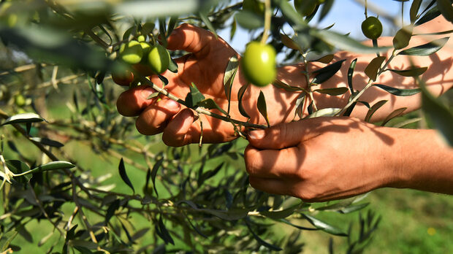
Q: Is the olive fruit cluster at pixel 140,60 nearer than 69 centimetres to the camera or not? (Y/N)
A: Y
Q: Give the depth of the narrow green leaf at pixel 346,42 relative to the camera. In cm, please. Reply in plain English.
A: From where the picture was taken, the narrow green leaf at pixel 346,42 is about 30.6 centimetres away.
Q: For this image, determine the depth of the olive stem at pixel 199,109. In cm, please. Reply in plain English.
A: In this image, the depth of the olive stem at pixel 199,109 is roughly 45.4 centimetres.
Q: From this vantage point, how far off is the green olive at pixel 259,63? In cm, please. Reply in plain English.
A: The estimated depth of the green olive at pixel 259,63 from the camera is 32.0 centimetres.
